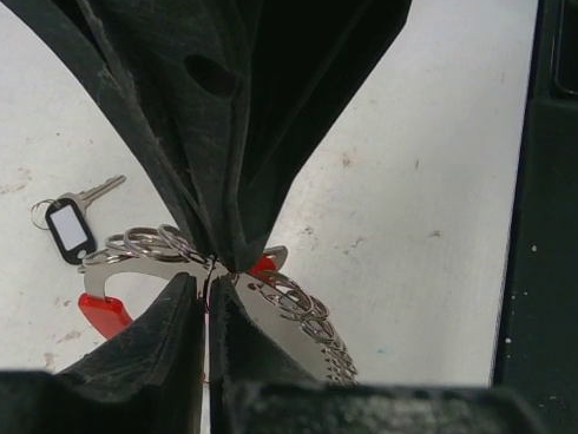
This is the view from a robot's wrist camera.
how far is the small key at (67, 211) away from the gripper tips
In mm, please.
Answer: 195
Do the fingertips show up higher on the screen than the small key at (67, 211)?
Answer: no
